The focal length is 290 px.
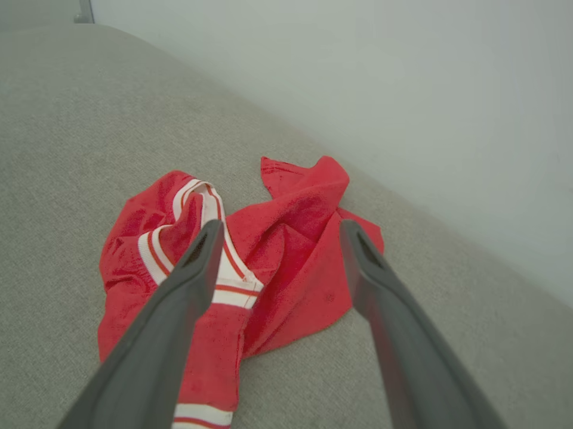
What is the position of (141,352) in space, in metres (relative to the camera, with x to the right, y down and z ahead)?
(-0.032, 0.030, 0.062)

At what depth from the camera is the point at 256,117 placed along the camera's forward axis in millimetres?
460

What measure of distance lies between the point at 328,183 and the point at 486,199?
1.180ft

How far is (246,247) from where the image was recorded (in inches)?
8.46

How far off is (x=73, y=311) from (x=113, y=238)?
0.064 m

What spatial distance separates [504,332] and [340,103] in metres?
0.436

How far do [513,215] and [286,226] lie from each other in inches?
17.20

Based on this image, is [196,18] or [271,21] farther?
[196,18]

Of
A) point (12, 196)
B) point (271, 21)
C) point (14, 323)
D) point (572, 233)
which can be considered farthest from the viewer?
point (271, 21)

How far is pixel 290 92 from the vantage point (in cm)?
60.2

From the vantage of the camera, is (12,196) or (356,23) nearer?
(12,196)

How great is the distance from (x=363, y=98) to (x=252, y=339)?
1.530 feet

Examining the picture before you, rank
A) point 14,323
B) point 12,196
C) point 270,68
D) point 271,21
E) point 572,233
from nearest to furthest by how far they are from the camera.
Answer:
point 14,323, point 12,196, point 572,233, point 271,21, point 270,68

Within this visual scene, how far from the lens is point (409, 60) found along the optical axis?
17.77 inches

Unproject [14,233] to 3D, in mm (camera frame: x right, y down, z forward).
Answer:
(-237, 16, 239)

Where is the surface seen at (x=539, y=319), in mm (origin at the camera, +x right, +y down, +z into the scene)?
(285, 119, 323)

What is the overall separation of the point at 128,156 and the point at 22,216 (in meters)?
0.116

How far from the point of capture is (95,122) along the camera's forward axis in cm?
34.4

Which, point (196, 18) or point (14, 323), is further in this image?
point (196, 18)

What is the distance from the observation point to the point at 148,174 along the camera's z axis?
309 mm

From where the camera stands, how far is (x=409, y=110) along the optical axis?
0.488 meters

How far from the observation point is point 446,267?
1.101 ft

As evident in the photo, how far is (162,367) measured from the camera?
0.062 metres
